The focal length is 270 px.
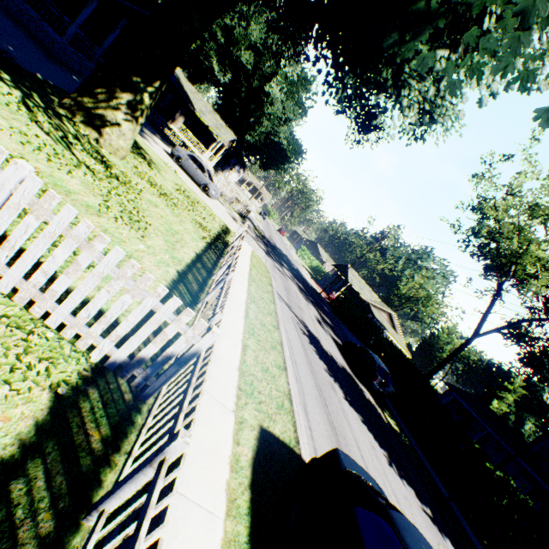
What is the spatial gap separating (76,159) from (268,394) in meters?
8.47

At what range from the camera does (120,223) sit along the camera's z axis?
725 centimetres

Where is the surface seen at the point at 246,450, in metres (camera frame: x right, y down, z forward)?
(-0.47, 2.99, 4.66)

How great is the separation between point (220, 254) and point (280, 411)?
8.10 metres

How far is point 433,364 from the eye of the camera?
235 ft

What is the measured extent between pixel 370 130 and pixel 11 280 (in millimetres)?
25398

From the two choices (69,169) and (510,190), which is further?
(510,190)

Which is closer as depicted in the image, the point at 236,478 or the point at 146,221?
the point at 236,478

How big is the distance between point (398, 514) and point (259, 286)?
10591 mm

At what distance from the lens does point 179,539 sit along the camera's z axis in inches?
115

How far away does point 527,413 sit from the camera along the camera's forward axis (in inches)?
2539

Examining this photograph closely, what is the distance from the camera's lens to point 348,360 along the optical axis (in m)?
19.2

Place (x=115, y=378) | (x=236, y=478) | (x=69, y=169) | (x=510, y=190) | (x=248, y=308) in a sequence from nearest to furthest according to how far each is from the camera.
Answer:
(x=115, y=378) → (x=236, y=478) → (x=69, y=169) → (x=248, y=308) → (x=510, y=190)

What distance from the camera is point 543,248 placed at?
17625mm

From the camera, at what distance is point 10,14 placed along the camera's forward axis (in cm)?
1405

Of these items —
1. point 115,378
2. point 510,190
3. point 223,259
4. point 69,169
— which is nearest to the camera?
point 115,378

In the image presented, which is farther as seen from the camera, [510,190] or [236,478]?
[510,190]

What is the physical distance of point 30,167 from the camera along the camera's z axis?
3076mm

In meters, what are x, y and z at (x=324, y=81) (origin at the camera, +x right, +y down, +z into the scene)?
(1.91, -7.38, 10.47)

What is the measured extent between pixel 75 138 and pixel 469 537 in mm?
21030

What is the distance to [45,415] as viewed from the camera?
2861mm

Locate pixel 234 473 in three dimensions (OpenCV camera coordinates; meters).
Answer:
(-0.60, 2.98, 4.11)

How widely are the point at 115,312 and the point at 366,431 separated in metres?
10.9
